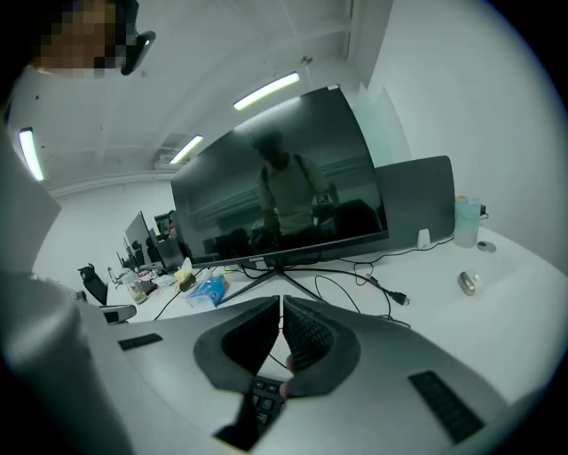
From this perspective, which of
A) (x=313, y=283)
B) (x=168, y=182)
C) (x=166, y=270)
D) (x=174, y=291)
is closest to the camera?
(x=313, y=283)

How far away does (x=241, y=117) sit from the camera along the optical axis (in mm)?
2464

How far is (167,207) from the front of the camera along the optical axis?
3230 mm

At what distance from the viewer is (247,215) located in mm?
321

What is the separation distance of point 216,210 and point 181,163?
4517 mm

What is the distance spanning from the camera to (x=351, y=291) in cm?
26.7

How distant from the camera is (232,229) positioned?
343 millimetres

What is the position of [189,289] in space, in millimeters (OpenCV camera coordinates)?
(-417, 267, 501)

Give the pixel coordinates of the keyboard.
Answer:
[260,396]

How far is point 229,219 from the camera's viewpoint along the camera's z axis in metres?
0.340

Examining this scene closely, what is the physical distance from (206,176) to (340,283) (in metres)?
0.467

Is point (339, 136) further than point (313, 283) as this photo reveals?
No

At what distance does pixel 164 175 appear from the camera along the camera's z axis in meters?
2.931

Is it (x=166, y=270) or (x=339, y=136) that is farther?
(x=166, y=270)

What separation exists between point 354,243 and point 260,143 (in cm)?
30.5

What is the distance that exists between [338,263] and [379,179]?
0.859 feet

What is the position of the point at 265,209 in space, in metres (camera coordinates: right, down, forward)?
(-0.038, -0.047, 0.302)

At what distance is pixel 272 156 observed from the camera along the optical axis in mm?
275

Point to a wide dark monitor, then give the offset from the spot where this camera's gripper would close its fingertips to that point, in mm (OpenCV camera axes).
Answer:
[285, 192], offset (13, -134, 174)
